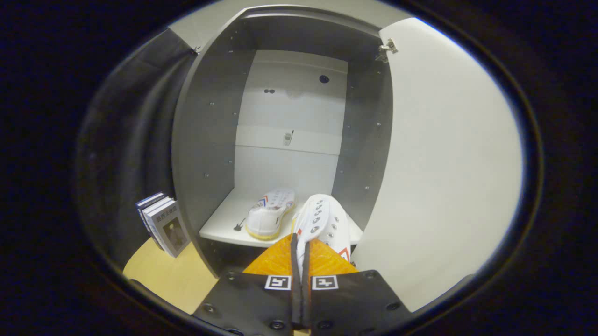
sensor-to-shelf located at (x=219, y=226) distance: 26 cm
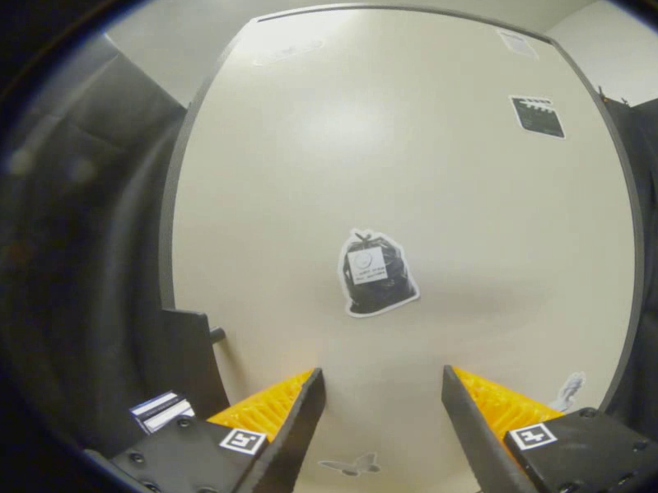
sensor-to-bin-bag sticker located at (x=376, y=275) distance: 14 cm
